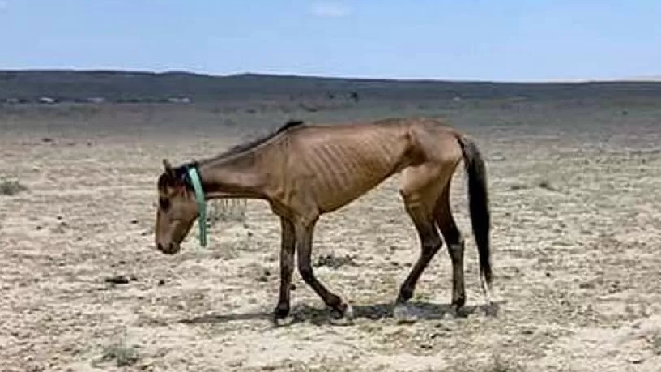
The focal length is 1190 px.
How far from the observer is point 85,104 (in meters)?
72.4

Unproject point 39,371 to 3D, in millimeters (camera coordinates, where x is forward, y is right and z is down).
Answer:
(7806, -1869, 1193)

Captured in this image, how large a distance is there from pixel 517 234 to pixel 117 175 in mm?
10903

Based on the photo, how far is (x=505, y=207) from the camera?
15842mm

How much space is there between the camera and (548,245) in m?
12.4

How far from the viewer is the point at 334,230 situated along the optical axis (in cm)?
1417

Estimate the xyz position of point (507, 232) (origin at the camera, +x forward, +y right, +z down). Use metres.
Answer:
(13.47, 2.01, 0.53)

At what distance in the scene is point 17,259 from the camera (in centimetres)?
1233

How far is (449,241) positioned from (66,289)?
3562mm

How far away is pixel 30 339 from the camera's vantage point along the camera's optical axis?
8691 mm

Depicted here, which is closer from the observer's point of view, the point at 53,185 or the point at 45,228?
the point at 45,228

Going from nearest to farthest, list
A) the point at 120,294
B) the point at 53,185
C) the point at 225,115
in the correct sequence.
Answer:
1. the point at 120,294
2. the point at 53,185
3. the point at 225,115

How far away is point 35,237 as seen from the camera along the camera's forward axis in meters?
14.0

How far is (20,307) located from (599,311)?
15.3ft

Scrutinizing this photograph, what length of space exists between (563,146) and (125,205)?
14450 mm

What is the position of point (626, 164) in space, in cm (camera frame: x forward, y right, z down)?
(2257, 567, -42)

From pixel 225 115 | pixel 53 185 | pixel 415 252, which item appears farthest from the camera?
pixel 225 115

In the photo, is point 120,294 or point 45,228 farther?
point 45,228

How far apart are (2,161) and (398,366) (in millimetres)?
20220

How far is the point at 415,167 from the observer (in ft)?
29.7

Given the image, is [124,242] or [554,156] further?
[554,156]

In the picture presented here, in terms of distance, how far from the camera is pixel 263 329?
8.79 m

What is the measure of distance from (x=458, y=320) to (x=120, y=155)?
2008cm
